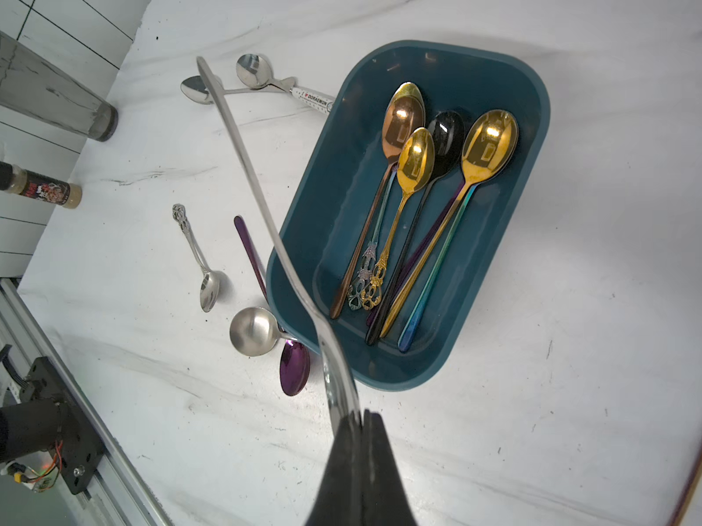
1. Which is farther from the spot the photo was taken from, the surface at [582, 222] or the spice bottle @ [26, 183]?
My answer is the spice bottle @ [26, 183].
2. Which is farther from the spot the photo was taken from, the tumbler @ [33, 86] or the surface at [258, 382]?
My answer is the tumbler @ [33, 86].
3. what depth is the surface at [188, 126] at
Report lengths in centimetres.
It's about 42.6 centimetres away.
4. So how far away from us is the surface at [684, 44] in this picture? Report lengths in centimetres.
Maybe 21.9 centimetres.
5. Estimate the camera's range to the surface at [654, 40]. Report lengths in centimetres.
About 22.7 centimetres from the camera.
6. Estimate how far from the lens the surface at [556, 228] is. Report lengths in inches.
Close to 9.3 inches.
